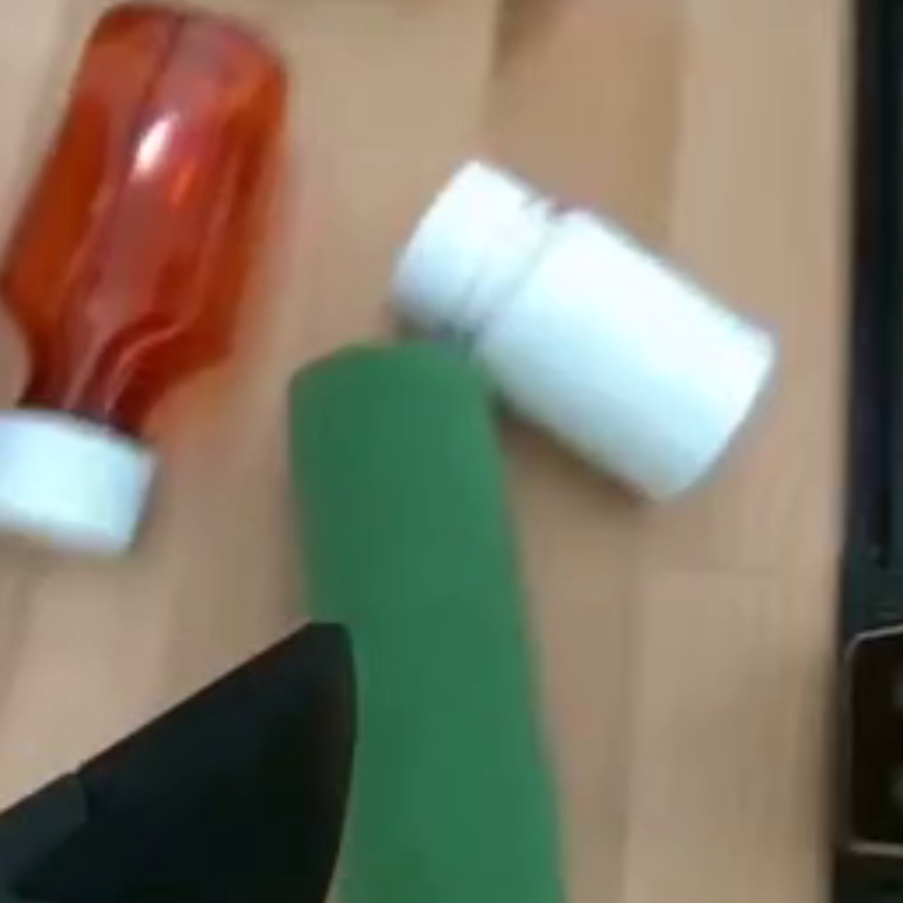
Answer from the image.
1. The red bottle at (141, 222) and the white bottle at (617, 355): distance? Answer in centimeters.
approximately 8.4 cm
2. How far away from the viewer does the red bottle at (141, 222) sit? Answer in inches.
approximately 7.5 in
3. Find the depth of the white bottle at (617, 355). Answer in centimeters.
approximately 19.8 cm
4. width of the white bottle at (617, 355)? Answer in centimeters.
approximately 3.6 cm
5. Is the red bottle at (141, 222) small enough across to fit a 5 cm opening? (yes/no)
yes
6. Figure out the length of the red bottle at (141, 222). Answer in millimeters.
approximately 96 mm
